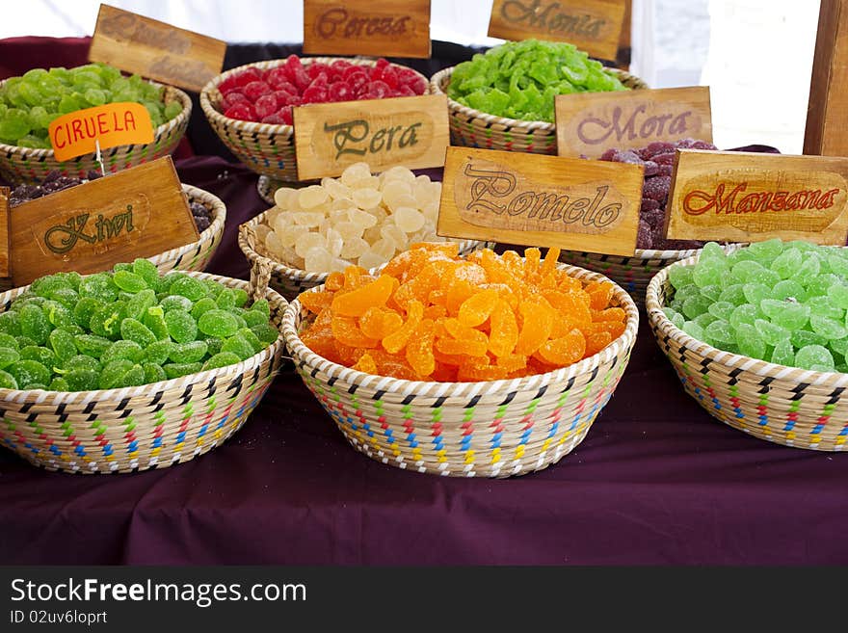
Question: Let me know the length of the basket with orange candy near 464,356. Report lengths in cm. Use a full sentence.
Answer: The true length of the basket with orange candy near 464,356, not its pixel size, is 32.6 cm.

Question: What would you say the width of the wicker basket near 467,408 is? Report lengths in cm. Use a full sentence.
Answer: The real width of the wicker basket near 467,408 is roughly 26.5 cm.

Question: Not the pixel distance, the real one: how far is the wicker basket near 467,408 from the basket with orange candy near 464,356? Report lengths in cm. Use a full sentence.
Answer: The actual distance between the wicker basket near 467,408 and the basket with orange candy near 464,356 is close to 6.6 cm.

